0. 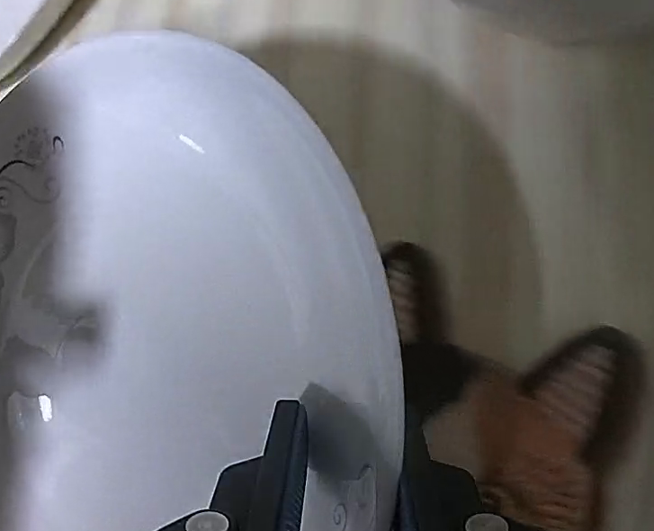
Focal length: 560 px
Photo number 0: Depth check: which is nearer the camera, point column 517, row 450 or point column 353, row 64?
point column 517, row 450
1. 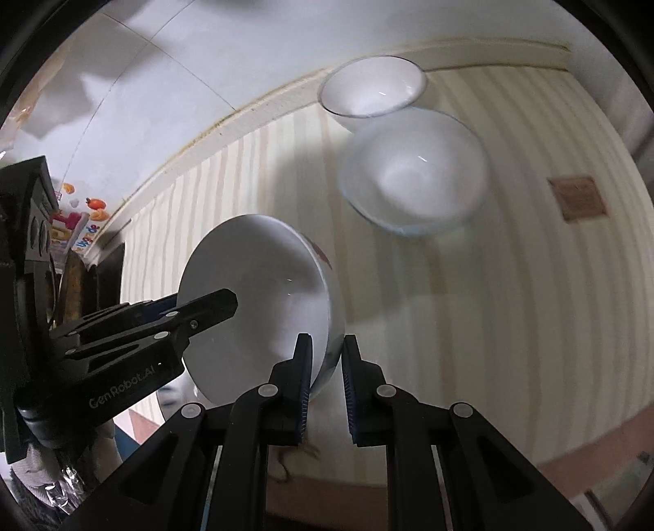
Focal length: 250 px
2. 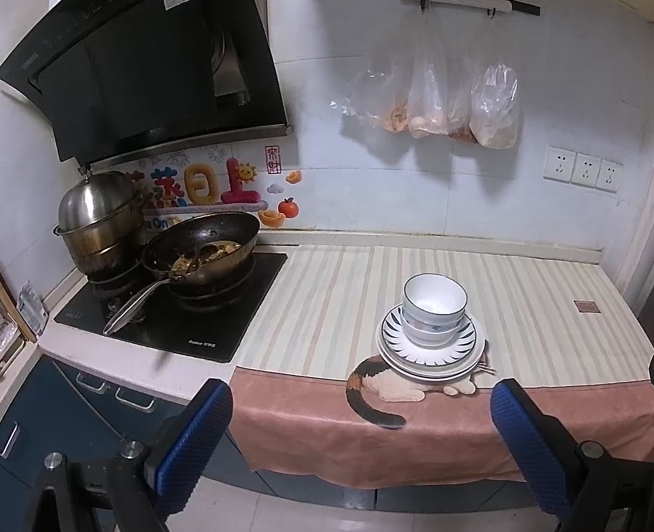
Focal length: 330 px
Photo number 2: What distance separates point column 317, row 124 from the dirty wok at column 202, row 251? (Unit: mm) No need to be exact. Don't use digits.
four hundred forty-eight millimetres
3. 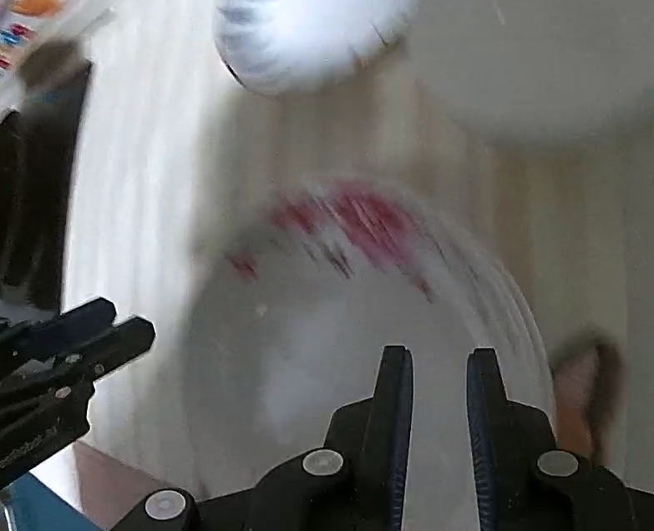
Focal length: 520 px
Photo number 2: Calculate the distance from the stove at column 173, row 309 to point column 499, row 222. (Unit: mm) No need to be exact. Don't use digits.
nine hundred eighteen millimetres
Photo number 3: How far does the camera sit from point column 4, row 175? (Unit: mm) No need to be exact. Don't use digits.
four hundred eighty millimetres
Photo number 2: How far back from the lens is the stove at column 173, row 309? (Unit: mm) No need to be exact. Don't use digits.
seven hundred fifty-five millimetres
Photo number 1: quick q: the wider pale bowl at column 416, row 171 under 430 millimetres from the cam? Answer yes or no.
yes
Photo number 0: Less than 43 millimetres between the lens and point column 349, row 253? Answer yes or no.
no
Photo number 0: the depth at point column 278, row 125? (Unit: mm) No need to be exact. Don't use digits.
one hundred fifteen millimetres
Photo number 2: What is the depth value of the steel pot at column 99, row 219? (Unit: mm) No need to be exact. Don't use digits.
seven hundred fifty-five millimetres
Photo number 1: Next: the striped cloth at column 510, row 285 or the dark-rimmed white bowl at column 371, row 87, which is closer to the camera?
the striped cloth
